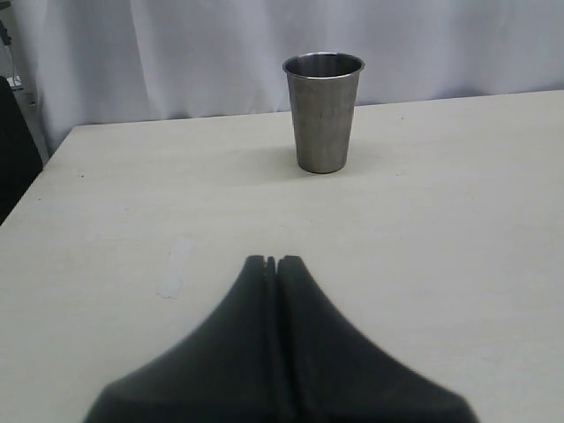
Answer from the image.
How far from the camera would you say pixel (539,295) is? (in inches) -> 13.6 in.
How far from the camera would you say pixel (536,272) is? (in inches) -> 14.4 in.
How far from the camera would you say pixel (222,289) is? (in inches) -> 14.5 in.
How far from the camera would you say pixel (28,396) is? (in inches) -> 11.8 in.
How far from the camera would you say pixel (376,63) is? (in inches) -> 25.5 in.
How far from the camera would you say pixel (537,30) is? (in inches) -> 25.6 in.
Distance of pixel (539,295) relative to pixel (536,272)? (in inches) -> 1.0 in.
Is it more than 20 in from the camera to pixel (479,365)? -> No.
